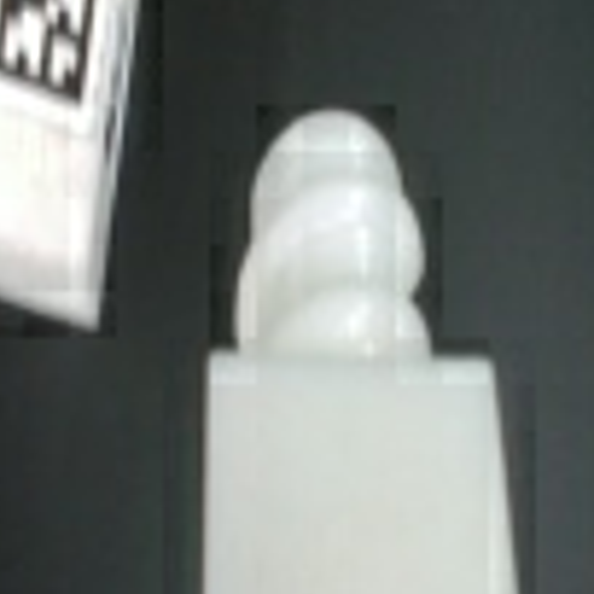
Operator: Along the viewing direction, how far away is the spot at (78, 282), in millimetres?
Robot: 201 mm.
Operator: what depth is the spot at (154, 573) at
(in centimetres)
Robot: 21.7 cm.
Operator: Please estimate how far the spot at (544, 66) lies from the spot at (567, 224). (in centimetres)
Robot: 2.5 cm.
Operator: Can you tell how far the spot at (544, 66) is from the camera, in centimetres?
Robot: 24.9 cm.
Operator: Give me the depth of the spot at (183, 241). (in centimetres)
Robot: 22.9 cm.
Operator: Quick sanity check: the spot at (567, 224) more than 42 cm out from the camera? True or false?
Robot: False.
